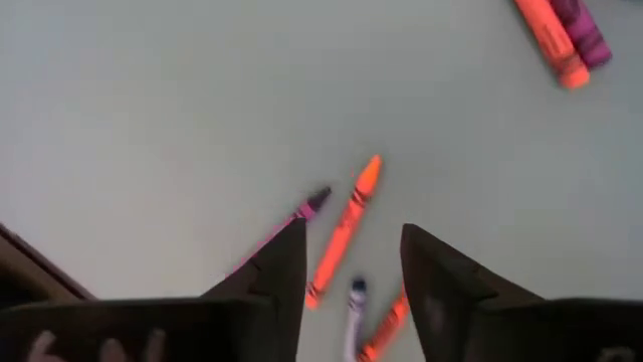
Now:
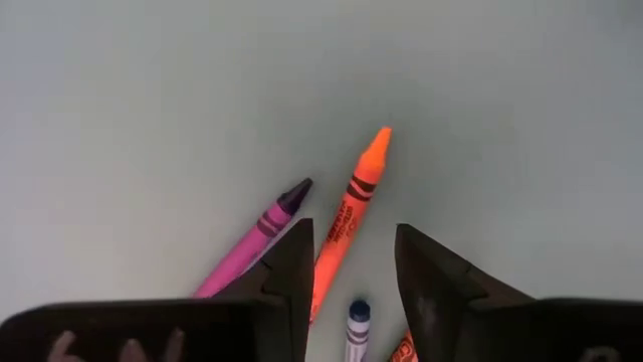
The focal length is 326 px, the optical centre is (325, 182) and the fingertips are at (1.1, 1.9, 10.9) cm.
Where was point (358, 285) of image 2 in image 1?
[359, 265]
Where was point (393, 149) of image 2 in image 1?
[383, 171]
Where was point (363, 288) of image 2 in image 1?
[362, 268]
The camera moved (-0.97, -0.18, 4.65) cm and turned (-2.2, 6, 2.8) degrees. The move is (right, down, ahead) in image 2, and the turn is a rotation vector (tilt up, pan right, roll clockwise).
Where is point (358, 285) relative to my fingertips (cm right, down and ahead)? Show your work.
Match in image 1: (359, 265)
Lens distortion: small
Corrected for the turn = (359, 265) rotated by (2.2, -6, -2.8) degrees = (328, 250)
Parallax in y = 250 - 285 = -35 px
Pixels from centre = 250 - 182 = 68 px
Depth = (focal length × move down - pixels from centre × move ahead) / parallax = (326 × (-0.18) - 68 × 4.65) / (-35) = (-58.68 - 316.2) / (-35) = -374.88 / (-35) = 10.7 cm
Right of the camera = (x - centre x) × depth / focal length = (358 - 325) × 10.7 / 326 = 1.1 cm
Down from the camera = (y - centre y) × depth / focal length = (285 - 182) × 10.7 / 326 = 3.4 cm
Offset = (right, down, depth) - fingertips = (1.1, 3.4, 10.7) - (1.1, 1.9, 10.9) = (0.0, 1.5, -0.2) cm
Between the fingers? maybe
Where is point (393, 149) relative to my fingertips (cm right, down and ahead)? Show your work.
Match in image 1: (383, 171)
Lens distortion: small
Corrected for the turn = (383, 171) rotated by (2.2, -6, -2.8) degrees = (347, 157)
Parallax in x = 347 - 393 = -46 px
Pixels from centre = 347 - 325 = 22 px
Depth = (focal length × move right - pixels from centre × move ahead) / parallax = (326 × (-0.97) - 22 × 4.65) / (-46) = (-316.22 - 102.3) / (-46) = -418.52 / (-46) = 9.1 cm
Right of the camera = (x - centre x) × depth / focal length = (393 - 325) × 9.1 / 326 = 1.9 cm
Down from the camera = (y - centre y) × depth / focal length = (149 - 182) × 9.1 / 326 = -0.9 cm
Offset = (right, down, depth) - fingertips = (1.9, -0.9, 9.1) - (1.1, 1.9, 10.9) = (0.8, -2.8, -1.8) cm
Between the fingers? no
